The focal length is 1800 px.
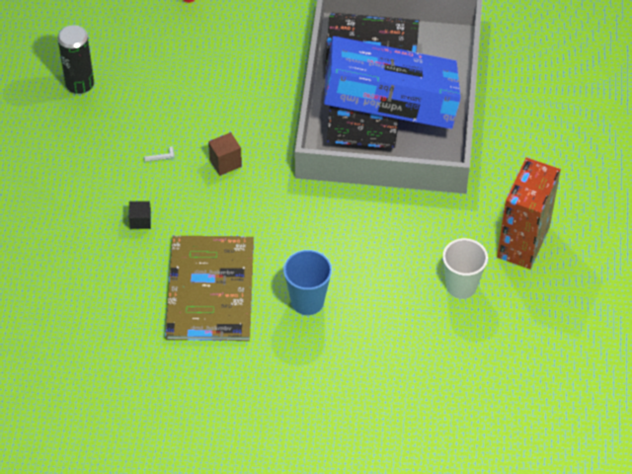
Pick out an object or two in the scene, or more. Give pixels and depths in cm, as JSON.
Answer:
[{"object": "can", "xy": [76, 59], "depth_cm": 317.5}]

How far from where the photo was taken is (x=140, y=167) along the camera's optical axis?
3161 millimetres

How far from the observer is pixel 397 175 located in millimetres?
3109

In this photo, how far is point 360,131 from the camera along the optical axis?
313.0cm

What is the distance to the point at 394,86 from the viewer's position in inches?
120.59

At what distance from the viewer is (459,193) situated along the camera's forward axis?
10.273 feet

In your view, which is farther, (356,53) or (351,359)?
(356,53)

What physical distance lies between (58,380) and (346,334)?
47.4 cm

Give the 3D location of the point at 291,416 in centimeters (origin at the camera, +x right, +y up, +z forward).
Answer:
(-3.9, -28.6, 287.2)

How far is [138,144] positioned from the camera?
125.60 inches

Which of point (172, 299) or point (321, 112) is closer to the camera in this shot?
point (172, 299)

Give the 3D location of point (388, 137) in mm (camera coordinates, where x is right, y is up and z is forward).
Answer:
(126, 173, 3130)

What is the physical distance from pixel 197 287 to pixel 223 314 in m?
0.069

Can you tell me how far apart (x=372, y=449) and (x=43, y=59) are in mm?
1000

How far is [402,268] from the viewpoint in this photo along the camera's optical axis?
9.973ft

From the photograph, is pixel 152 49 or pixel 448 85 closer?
pixel 448 85

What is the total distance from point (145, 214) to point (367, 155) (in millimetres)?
392

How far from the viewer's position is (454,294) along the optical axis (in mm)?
2998
